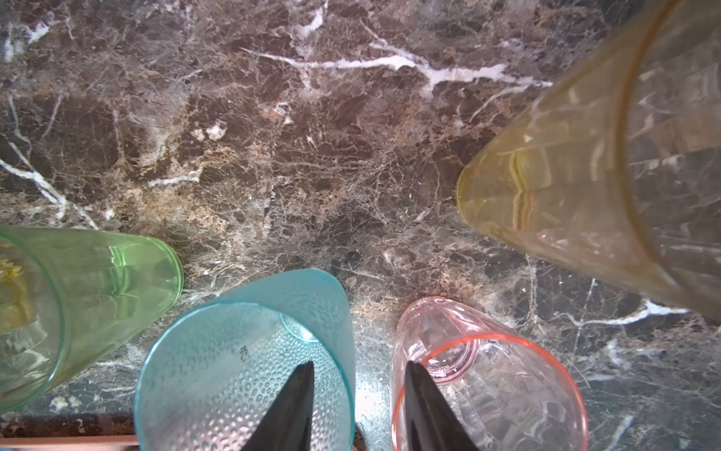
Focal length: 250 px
**Question:** If a tag for the gripper must sit beside it facing away from the tall amber tumbler at (x=592, y=185), should it go on the gripper's right or left side? Format: JSON
**Answer:** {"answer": "left"}

**Question:** Suppose the picture were reflected as in a mirror. Where would the short green tumbler at (x=88, y=285) sit relative to the gripper, left or right? Format: JSON
**Answer:** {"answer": "right"}

**Question:** Rotating the picture 90 degrees counterclockwise, which would sit farther left, the short green tumbler at (x=88, y=285) or the tall amber tumbler at (x=592, y=185)? Format: JSON
**Answer:** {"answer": "the tall amber tumbler"}

**Question:** If the short green tumbler at (x=88, y=285) and the tall amber tumbler at (x=592, y=185) traded places in a tray, with the tall amber tumbler at (x=592, y=185) moving to where the short green tumbler at (x=88, y=285) is, which way in the image would the tall amber tumbler at (x=592, y=185) move, left or right? Format: JSON
**Answer:** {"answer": "left"}

**Question:** Which of the short green tumbler at (x=88, y=285) or the tall amber tumbler at (x=592, y=185) could a straight wire from the camera reach using the shorter length? Format: JSON
**Answer:** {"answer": "the tall amber tumbler"}

**Question:** Suppose a radar at the camera lens pinged once. Would the echo off the tall amber tumbler at (x=592, y=185) arrive before the echo off the short green tumbler at (x=88, y=285)? Format: JSON
**Answer:** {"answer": "yes"}

